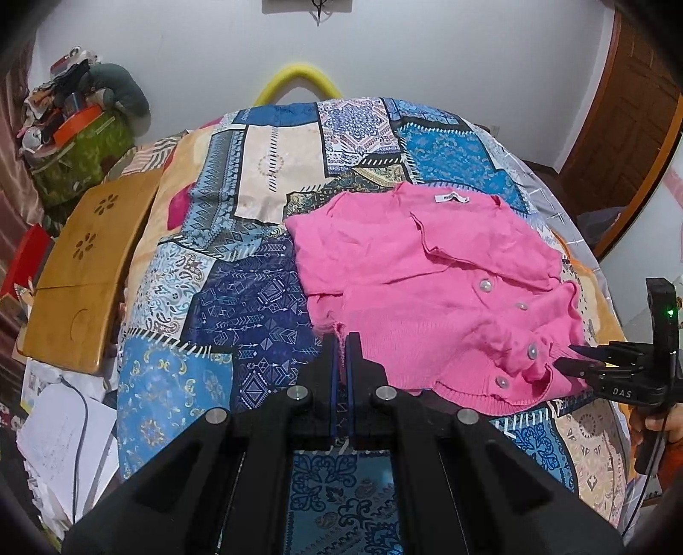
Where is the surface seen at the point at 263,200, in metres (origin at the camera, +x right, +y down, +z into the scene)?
(-0.135, -0.128, 0.423)

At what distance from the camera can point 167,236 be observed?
339mm

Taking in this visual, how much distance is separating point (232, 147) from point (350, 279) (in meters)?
0.427

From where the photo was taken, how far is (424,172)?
413mm

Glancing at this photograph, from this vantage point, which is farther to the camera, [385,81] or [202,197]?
[385,81]

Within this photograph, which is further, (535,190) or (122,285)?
(535,190)

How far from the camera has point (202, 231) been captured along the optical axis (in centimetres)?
35.6

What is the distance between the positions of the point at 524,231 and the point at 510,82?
5.126ft

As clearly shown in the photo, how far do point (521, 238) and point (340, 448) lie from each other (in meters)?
0.339

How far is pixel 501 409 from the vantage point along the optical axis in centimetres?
16.1

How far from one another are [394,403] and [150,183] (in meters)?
0.687

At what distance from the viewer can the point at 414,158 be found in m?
0.448

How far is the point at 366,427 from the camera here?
0.069 m

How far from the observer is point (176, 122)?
42.21 inches

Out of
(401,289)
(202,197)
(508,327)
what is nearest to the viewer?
(508,327)

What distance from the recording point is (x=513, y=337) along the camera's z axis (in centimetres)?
19.0

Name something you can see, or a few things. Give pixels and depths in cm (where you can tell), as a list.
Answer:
- patchwork bed cover (255, 308): 26.2 cm
- wooden lap tray (85, 273)
- pink buttoned cardigan (427, 273): 25.9 cm
- wooden door (619, 128)
- cluttered green bag (76, 141)

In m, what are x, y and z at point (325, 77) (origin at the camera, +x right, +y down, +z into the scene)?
(-0.084, -1.007, 1.060)
